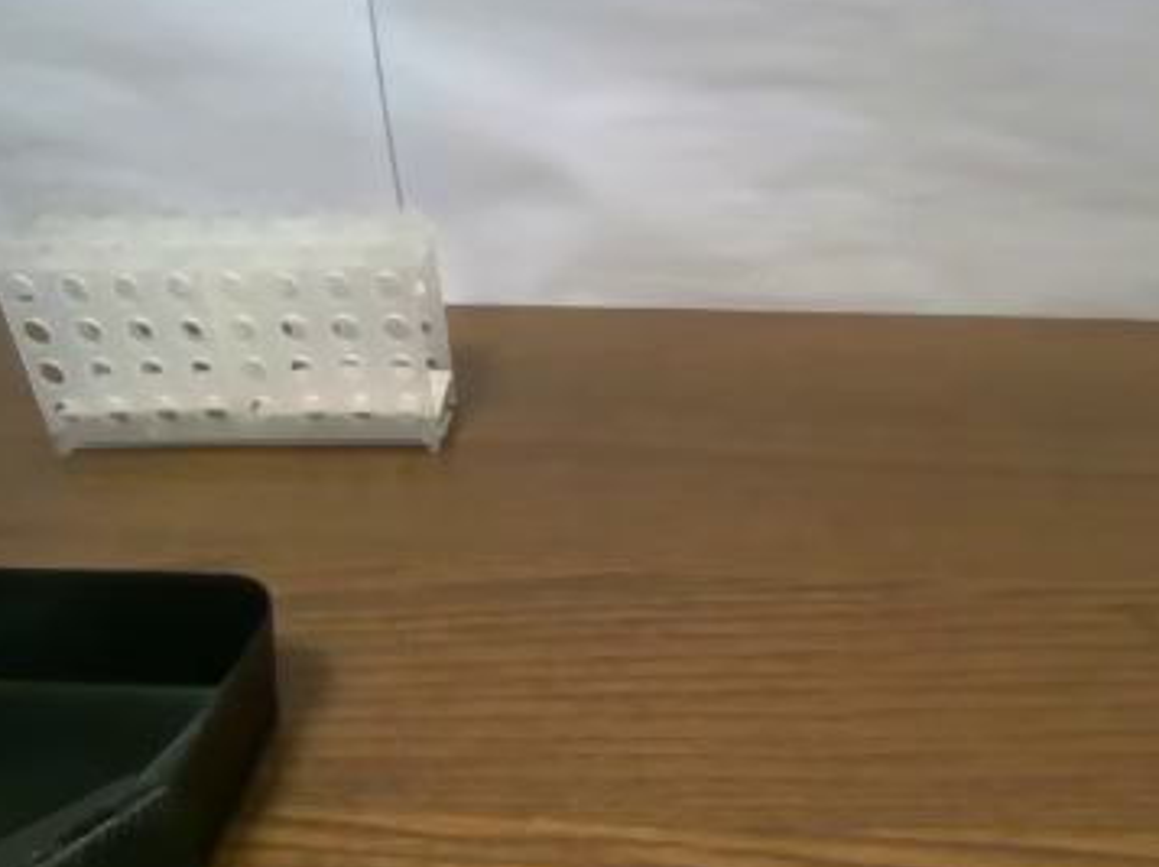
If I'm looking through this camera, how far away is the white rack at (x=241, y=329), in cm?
45.4

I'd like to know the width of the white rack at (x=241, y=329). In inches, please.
3.9

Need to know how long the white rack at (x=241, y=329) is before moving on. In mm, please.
184

